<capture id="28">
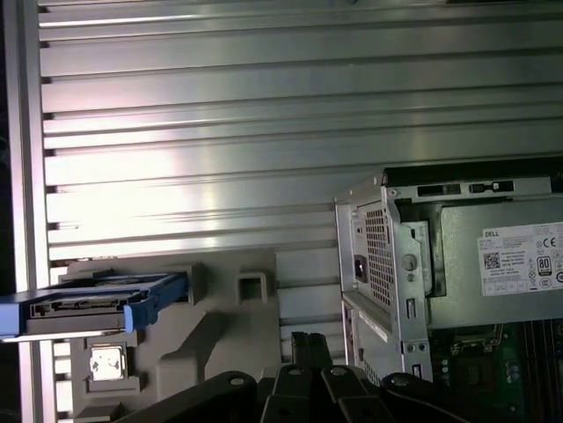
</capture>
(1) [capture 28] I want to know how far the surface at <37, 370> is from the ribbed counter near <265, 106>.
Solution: Straight line: 0.373 meters.
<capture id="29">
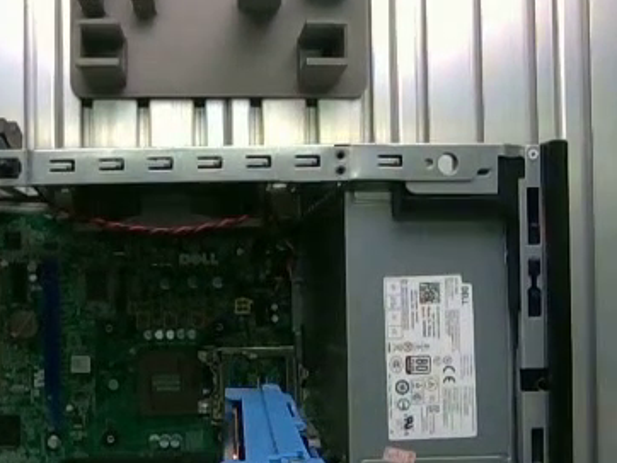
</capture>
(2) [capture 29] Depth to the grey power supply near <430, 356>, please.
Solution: It's 0.326 meters away.
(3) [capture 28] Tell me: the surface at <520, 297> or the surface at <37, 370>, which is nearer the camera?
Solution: The surface at <520, 297> is nearer.
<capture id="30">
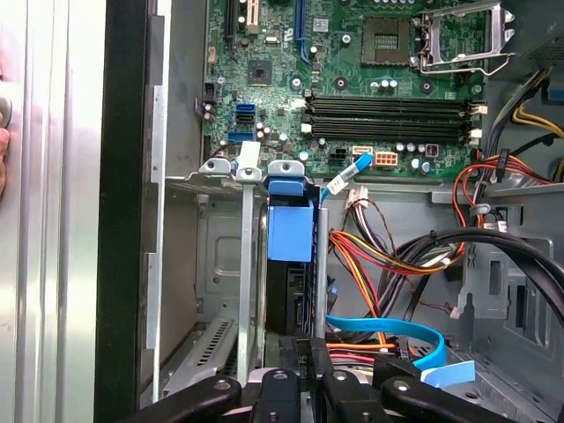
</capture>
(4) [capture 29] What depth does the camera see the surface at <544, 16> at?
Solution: I'd estimate 0.522 meters.
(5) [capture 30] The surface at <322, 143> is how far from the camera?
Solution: 0.295 meters or so.
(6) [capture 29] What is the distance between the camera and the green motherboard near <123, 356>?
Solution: Roughly 0.439 meters from the viewpoint.
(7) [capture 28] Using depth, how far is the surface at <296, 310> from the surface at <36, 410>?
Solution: Best guess: 0.293 meters.
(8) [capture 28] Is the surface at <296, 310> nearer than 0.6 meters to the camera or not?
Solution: yes
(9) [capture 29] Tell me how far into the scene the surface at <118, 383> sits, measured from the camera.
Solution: The camera is 0.435 meters from the surface at <118, 383>.
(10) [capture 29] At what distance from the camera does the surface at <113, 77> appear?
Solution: Close to 0.445 meters.
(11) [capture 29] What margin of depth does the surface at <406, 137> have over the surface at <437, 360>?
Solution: Depth difference is 0.173 meters.
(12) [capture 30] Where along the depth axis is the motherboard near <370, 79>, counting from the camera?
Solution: I'd say 0.304 meters.
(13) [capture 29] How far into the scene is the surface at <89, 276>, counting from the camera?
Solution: About 0.440 meters from the camera.
